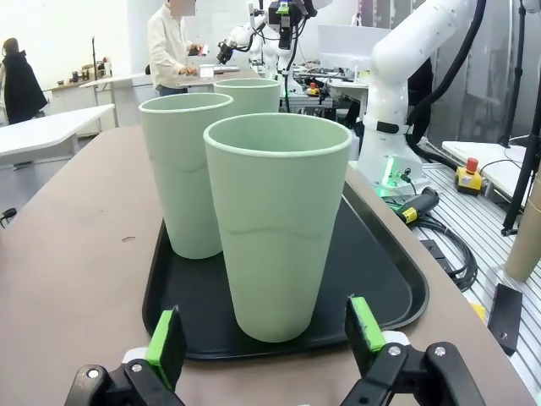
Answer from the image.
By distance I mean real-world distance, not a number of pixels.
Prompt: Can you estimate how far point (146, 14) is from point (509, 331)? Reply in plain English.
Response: Somewhere around 462.8 cm.

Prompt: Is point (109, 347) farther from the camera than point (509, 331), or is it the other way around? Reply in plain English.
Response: My answer is point (509, 331).

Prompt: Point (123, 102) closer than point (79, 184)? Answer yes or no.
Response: No.

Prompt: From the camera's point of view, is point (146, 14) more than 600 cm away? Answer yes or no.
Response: No.

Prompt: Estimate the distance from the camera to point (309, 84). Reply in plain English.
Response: I'd estimate 218.0 cm.

